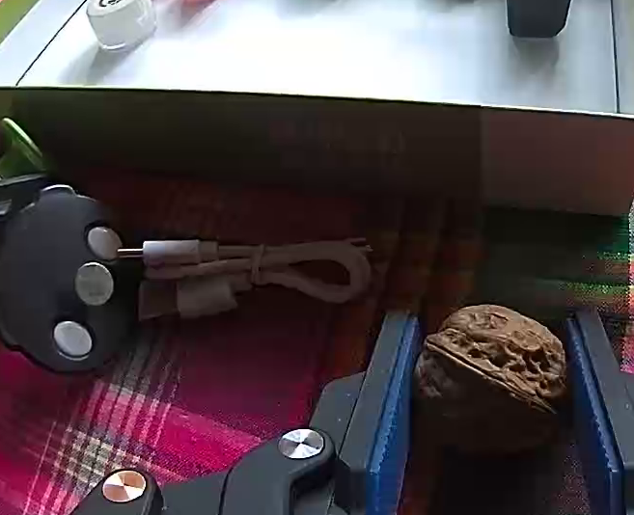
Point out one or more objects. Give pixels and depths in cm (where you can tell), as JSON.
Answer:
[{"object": "brown walnut", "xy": [494, 384], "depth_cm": 10.3}, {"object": "coiled white cable", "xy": [259, 272]}]

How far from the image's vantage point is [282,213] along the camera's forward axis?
0.522 ft

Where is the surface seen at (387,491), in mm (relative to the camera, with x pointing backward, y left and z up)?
(-83, -9, -34)

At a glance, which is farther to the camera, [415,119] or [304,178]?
[304,178]

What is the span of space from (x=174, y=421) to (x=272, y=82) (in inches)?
4.35

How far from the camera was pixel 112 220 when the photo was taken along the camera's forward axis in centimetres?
15.3

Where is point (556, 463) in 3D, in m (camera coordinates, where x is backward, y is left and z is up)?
(-0.109, -0.046, -0.043)

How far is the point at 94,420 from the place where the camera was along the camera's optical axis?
0.464 ft

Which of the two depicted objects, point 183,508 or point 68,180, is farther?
point 68,180

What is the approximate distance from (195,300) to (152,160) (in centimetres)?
5.1

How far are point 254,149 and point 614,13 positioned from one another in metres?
0.127

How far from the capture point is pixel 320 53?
191 mm

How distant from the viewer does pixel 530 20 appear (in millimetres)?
166

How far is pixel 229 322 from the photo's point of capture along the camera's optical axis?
14.6 cm

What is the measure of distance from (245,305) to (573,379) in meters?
0.081

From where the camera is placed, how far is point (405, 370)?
0.105 meters

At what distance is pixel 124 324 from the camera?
0.485ft

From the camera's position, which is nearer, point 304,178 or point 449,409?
point 449,409
